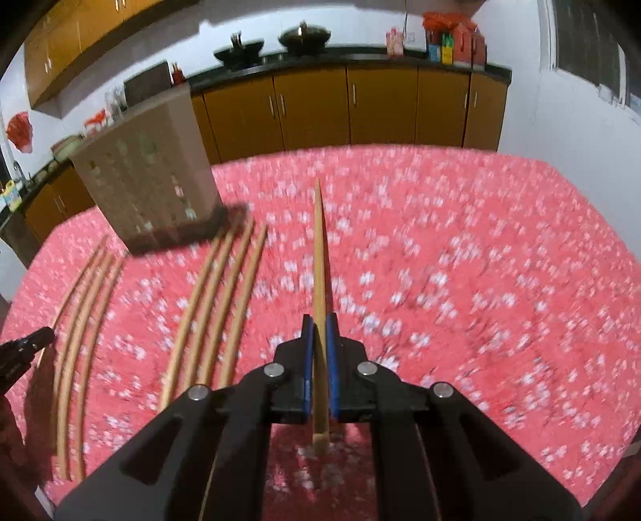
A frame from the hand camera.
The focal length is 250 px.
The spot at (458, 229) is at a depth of 21 cm.
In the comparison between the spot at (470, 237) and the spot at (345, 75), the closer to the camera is the spot at (470, 237).
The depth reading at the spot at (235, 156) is 126 cm.
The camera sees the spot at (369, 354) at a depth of 14 cm.
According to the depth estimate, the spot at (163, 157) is 16 cm from the camera.
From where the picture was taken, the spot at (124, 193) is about 17 cm away.
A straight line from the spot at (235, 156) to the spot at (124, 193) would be 125 cm long.
